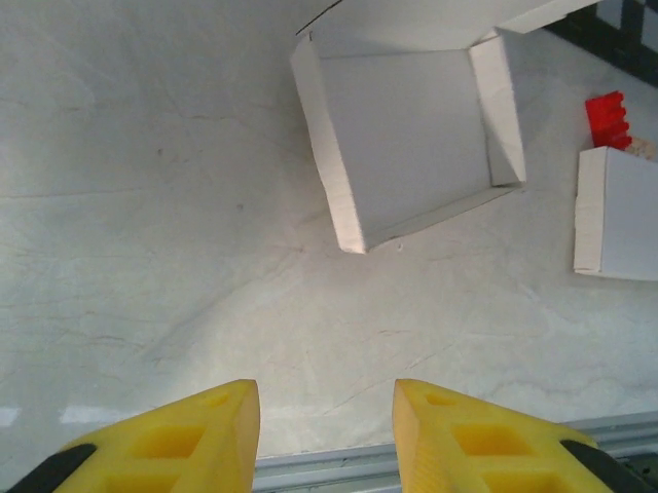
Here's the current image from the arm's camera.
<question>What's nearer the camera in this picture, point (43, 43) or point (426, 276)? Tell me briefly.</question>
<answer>Point (43, 43), by the look of it.</answer>
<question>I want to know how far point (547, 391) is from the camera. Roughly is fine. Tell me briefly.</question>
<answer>Depth: 0.42 meters.</answer>
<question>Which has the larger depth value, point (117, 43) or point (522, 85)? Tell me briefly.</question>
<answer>My answer is point (522, 85).</answer>
